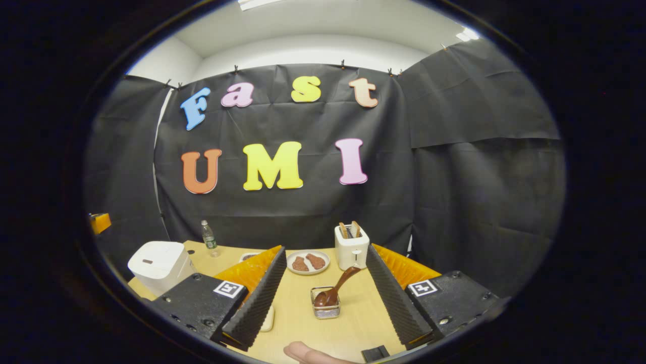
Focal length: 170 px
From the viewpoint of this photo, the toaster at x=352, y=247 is 56 cm away.
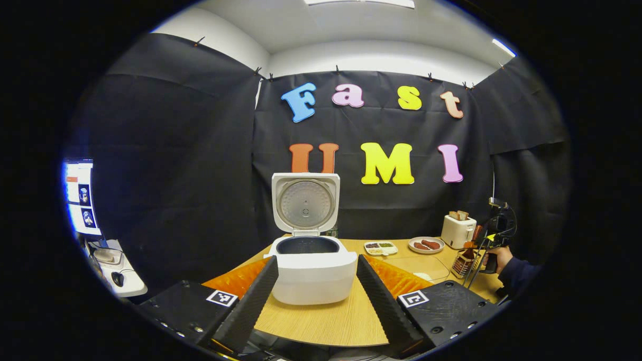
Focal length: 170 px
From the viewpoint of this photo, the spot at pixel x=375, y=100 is 103 cm away.
